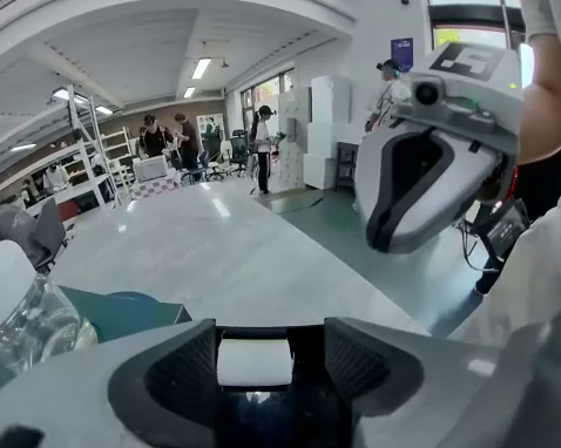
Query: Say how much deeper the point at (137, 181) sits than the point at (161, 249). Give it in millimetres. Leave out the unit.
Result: 1682
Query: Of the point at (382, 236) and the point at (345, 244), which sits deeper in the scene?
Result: point at (345, 244)
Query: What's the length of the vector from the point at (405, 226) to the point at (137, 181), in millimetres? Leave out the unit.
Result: 2925
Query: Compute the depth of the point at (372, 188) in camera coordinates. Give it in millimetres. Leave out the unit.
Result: 97
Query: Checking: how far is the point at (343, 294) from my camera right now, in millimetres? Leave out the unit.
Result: 268
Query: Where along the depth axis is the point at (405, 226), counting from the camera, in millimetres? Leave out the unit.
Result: 80
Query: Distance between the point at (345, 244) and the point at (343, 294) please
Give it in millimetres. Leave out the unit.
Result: 1576
